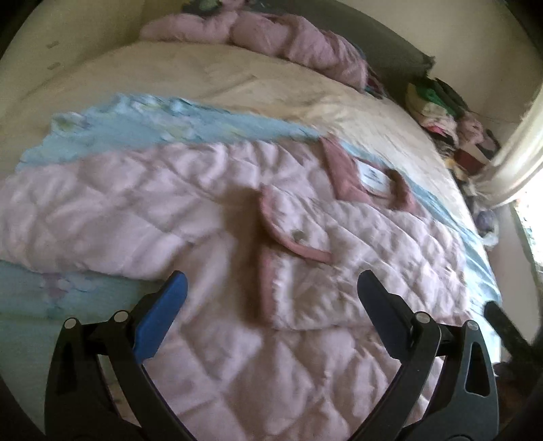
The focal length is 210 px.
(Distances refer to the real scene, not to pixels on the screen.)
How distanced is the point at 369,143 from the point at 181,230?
556 millimetres

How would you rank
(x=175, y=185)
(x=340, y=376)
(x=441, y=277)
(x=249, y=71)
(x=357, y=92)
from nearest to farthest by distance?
(x=340, y=376) → (x=175, y=185) → (x=441, y=277) → (x=249, y=71) → (x=357, y=92)

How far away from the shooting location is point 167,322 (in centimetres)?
7.7

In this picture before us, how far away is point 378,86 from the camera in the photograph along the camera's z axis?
1.038m

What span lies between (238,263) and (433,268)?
0.292 metres

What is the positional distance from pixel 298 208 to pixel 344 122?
0.472 meters

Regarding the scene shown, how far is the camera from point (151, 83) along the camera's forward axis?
0.424m

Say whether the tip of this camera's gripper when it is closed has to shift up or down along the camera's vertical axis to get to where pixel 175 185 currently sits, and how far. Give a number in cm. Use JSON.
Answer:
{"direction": "up", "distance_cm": 6.9}

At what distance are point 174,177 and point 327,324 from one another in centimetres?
22.3

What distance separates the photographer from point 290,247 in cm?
18.7

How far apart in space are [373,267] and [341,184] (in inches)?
5.54

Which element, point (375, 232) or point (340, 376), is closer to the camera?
point (340, 376)

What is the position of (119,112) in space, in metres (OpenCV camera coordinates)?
(-0.294, -0.201, 0.289)

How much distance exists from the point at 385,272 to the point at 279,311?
12.6cm

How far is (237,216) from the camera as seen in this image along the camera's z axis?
0.716 ft

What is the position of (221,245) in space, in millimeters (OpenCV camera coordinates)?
(-47, 28, 193)

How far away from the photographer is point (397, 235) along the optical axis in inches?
9.52

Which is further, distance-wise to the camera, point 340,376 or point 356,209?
point 356,209

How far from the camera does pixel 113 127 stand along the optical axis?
0.270 meters

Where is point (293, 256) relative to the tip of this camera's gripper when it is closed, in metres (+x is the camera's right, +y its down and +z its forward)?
(0.021, 0.004, 0.063)

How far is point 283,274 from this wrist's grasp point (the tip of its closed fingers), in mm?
55

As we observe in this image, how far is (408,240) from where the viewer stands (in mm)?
242

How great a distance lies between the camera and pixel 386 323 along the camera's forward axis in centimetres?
7.2

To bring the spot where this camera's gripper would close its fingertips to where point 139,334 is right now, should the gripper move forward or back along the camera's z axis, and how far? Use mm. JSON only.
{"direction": "back", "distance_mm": 76}

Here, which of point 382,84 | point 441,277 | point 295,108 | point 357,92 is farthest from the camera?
point 382,84

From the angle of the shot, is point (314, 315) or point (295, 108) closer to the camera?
point (314, 315)

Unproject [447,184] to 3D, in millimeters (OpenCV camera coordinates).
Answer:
(766, -136, 660)
